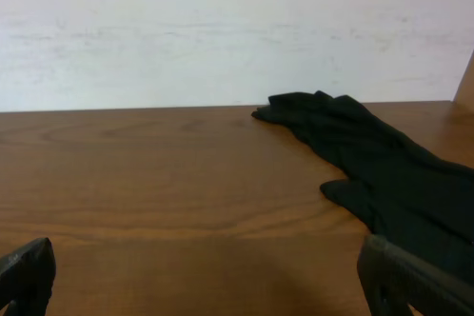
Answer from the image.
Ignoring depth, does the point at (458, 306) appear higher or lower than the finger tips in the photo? lower
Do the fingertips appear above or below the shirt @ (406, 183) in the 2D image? below
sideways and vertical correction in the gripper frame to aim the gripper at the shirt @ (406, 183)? 25.2 cm to the right and 12.7 cm down
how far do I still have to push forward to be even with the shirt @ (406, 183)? around 26.0 cm
